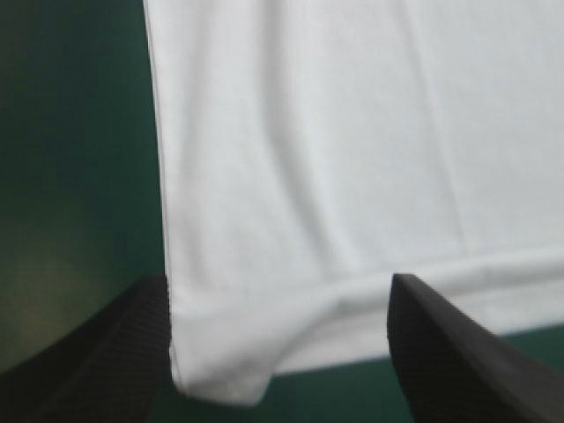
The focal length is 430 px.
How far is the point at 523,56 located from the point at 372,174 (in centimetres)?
10.9

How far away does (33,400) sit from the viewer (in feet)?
0.208

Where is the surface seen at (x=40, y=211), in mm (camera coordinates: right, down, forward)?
(-117, 11, 217)

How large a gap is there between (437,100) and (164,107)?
0.147m

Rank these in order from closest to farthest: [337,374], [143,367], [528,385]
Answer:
1. [528,385]
2. [143,367]
3. [337,374]

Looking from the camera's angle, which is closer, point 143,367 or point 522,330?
point 143,367

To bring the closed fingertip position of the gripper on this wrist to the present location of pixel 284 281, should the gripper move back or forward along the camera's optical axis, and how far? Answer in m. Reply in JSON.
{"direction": "forward", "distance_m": 0.097}

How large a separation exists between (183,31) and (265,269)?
131 mm

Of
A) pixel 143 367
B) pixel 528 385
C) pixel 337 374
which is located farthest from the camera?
pixel 337 374

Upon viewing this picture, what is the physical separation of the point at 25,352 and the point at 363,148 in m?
0.195

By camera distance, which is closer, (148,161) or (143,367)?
(143,367)

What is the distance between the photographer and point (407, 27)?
0.240 m

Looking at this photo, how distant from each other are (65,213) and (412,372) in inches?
7.16

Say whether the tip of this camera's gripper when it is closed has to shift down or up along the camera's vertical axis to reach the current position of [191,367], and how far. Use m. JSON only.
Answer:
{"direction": "down", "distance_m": 0.050}

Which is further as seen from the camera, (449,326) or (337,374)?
(337,374)

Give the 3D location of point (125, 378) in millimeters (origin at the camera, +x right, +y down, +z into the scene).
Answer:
(-31, 39, 90)

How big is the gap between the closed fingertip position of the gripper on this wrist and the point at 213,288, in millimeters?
100

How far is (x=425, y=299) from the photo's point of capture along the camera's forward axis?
0.326 feet

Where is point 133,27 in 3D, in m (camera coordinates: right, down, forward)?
(-0.074, -0.083, 0.226)

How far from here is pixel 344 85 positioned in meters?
0.234

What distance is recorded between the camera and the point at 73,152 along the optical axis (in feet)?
0.722

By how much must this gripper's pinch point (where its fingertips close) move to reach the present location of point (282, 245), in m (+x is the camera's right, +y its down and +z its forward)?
(0.000, -0.003, 0.101)

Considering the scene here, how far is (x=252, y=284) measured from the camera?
215 millimetres

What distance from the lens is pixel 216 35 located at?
0.752 feet

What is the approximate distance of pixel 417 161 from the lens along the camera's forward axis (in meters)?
0.236

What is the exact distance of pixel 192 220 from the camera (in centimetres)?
21.7

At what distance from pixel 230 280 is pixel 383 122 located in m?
0.116
